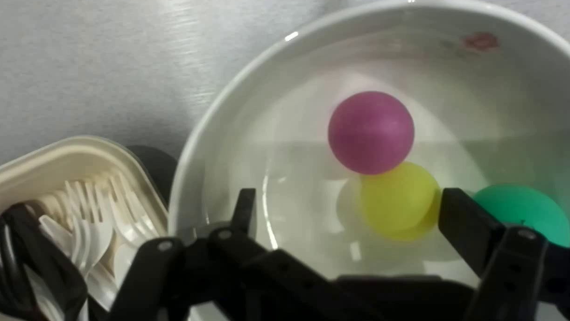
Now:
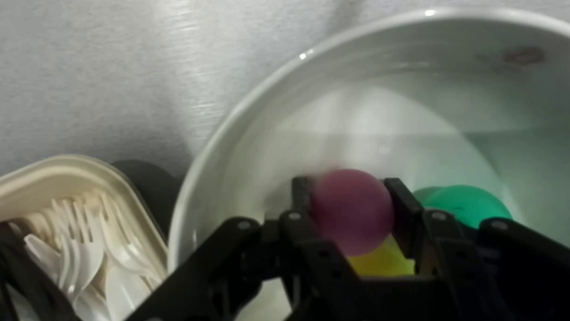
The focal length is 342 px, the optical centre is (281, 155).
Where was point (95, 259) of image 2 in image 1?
[105, 238]
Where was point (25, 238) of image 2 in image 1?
[40, 218]
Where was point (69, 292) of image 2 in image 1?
[81, 268]
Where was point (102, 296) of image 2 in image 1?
[111, 274]
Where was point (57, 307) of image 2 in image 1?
[70, 283]
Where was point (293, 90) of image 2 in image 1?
[286, 77]
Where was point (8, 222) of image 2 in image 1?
[23, 203]
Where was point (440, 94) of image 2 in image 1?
[419, 80]
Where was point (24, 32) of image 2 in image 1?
[40, 27]
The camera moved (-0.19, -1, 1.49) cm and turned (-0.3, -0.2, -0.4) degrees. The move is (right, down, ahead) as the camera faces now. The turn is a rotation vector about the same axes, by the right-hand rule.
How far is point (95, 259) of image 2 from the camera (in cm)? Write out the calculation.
In image 1: (105, 238)
Lens distortion: small
Without the rotation = (105, 238) rotated by (0.3, 0.2, 0.4) degrees = (106, 235)
Shift in y = 235 - 259 = -24 px
Pixels from centre = 235 - 155 = 80 px
Depth = (focal length · move down - pixels from centre · move ahead) / shift = (342 · (-1) - 80 · 1.49) / (-24) = (-342 - 119.2) / (-24) = -461.2 / (-24) = 19.2 cm
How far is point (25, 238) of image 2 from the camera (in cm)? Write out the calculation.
In image 1: (40, 218)
Lens distortion: small
Without the rotation = (40, 218) rotated by (0.3, 0.2, 0.4) degrees = (42, 214)
Shift in y = 214 - 238 = -24 px
Pixels from centre = 214 - 155 = 59 px
Depth = (focal length · move down - pixels from centre · move ahead) / shift = (342 · (-1) - 59 · 1.49) / (-24) = (-342 - 87.91) / (-24) = -429.91 / (-24) = 17.9 cm
